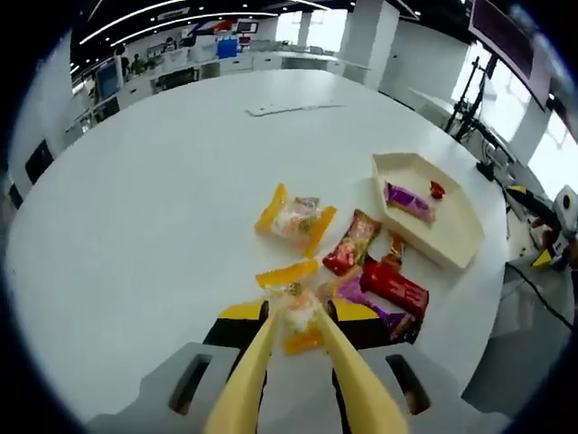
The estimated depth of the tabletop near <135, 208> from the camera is 189 millimeters.
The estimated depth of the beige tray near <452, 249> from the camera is 196 millimeters.
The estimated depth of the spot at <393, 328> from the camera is 129 millimeters.
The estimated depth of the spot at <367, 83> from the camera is 3156 millimeters.
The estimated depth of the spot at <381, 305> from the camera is 152 millimeters.
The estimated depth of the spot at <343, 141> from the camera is 326 millimeters.
